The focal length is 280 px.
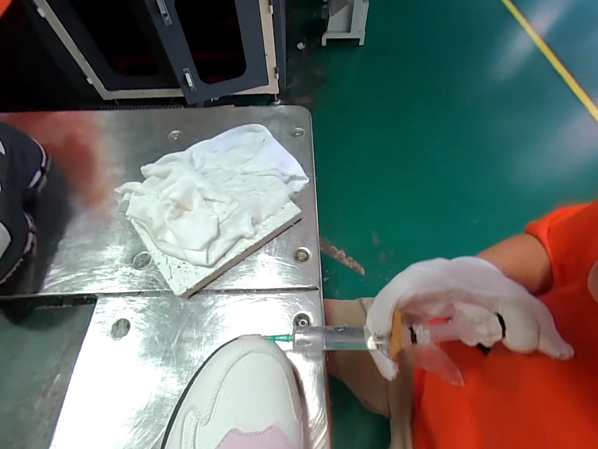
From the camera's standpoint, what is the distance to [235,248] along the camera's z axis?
30.3 cm

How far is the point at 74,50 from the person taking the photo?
1296mm

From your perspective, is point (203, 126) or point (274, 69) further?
point (274, 69)

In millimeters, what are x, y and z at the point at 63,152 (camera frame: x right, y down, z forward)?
(-336, -103, 403)

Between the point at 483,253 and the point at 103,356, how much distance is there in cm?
42.9

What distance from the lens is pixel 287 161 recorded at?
1.203 feet

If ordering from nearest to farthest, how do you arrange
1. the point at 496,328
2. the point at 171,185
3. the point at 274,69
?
the point at 496,328 < the point at 171,185 < the point at 274,69

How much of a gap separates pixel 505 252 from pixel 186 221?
366mm

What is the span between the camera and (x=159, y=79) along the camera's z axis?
140.9 centimetres

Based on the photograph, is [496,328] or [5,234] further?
[5,234]

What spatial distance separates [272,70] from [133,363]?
4.895 ft

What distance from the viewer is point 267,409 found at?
0.192m

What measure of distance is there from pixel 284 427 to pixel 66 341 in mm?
278

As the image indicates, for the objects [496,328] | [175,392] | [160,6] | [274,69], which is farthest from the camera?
[274,69]

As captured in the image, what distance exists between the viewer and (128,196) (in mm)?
309

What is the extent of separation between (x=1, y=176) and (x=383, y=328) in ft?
1.416

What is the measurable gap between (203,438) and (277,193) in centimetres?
23.8

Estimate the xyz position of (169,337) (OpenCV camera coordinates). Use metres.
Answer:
(-0.126, 0.110, 0.274)

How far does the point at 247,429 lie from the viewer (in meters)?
0.183

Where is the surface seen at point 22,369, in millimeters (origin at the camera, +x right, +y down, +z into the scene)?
(-296, 155, 301)

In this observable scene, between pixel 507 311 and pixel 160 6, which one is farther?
pixel 160 6

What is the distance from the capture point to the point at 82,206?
1.313ft

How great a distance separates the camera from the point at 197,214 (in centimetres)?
31.2
